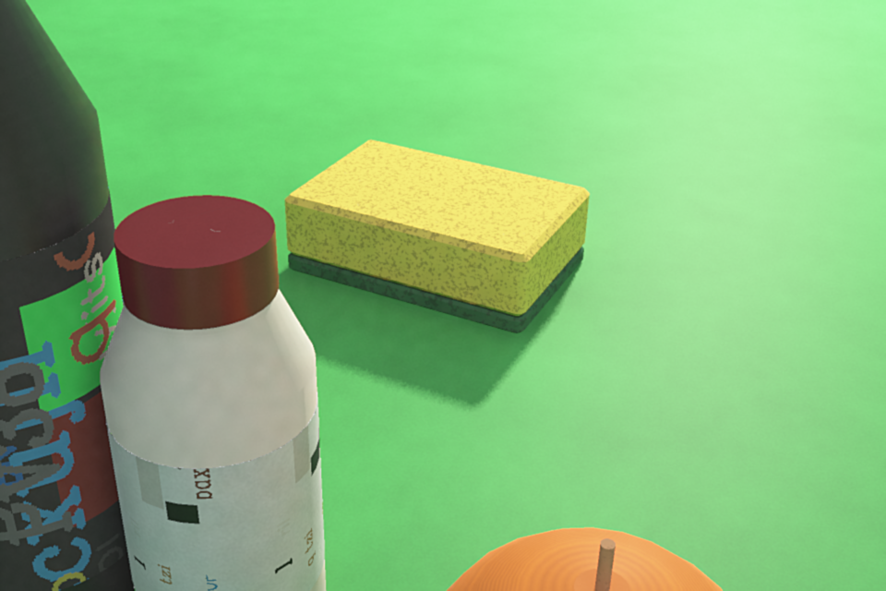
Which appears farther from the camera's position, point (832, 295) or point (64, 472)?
point (832, 295)

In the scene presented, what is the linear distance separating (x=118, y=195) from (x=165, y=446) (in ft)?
0.85

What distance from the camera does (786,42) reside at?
63.5 cm

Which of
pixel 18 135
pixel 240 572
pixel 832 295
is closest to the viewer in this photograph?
pixel 18 135

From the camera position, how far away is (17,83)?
20.0 centimetres

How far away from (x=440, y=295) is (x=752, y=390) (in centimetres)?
10.5

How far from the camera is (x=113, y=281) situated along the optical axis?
0.23m

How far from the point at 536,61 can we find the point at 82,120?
41.2 cm

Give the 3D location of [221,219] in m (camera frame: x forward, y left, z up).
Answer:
(0.216, 0.043, 0.015)

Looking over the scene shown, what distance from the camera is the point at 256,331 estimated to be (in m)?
0.21

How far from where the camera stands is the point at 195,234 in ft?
0.69

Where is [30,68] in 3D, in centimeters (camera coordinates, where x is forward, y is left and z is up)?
(20.3, 7.5, 4.1)

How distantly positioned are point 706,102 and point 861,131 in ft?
0.24

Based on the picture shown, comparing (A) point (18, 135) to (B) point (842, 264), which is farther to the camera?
(B) point (842, 264)

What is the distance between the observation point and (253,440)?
215 millimetres

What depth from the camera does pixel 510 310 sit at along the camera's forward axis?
1.190 ft

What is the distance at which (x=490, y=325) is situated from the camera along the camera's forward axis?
0.37m
